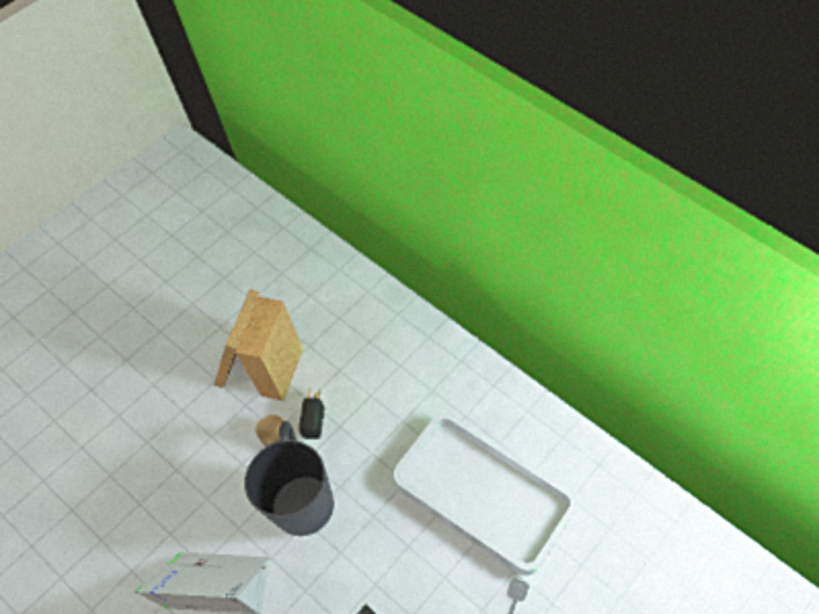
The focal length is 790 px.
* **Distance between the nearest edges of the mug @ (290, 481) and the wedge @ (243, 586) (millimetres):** 32
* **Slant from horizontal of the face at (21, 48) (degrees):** 90
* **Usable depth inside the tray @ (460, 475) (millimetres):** 24
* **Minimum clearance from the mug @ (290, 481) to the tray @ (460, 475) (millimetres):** 75
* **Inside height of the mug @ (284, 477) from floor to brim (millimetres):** 100
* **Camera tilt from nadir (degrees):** 32
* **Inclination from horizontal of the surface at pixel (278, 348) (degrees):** 90
